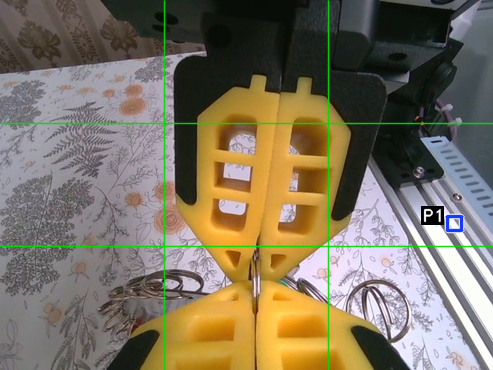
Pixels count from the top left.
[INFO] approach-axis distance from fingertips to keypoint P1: 216 millimetres
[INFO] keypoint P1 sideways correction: Right 231 millimetres
